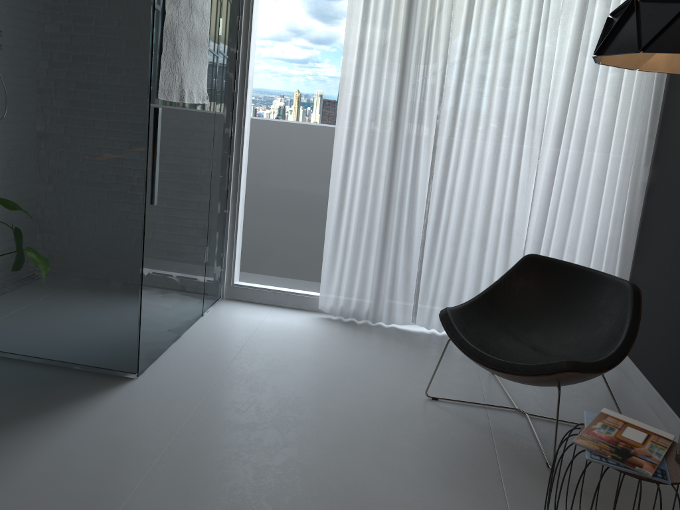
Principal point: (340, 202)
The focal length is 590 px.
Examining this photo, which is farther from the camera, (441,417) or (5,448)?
(441,417)

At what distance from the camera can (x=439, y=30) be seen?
341 cm

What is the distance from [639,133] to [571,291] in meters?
1.10

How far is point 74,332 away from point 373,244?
1763 mm

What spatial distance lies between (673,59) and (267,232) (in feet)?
8.64

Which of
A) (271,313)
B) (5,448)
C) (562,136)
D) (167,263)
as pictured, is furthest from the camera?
(271,313)

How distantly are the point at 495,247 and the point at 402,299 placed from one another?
653 mm

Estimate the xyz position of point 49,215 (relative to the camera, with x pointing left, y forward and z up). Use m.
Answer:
(1.34, 2.70, -0.06)

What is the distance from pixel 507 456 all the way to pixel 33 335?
2.24 meters

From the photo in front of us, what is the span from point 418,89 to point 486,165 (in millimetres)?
610

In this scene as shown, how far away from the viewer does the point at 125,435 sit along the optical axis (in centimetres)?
231

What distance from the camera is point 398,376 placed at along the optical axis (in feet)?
10.0

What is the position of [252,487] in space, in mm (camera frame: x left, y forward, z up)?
(311, 2086, -1014)

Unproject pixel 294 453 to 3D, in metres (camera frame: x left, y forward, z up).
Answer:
(0.18, 2.31, -0.99)

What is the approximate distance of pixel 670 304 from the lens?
2931mm

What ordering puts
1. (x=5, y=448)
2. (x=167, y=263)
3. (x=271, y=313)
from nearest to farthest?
(x=5, y=448) < (x=167, y=263) < (x=271, y=313)

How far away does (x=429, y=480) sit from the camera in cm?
223

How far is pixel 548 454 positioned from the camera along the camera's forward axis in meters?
2.48

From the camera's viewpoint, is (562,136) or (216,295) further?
(216,295)

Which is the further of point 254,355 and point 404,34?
point 404,34

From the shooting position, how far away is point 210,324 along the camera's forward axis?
349 centimetres

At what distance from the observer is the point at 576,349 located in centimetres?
273

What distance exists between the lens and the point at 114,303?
8.95ft
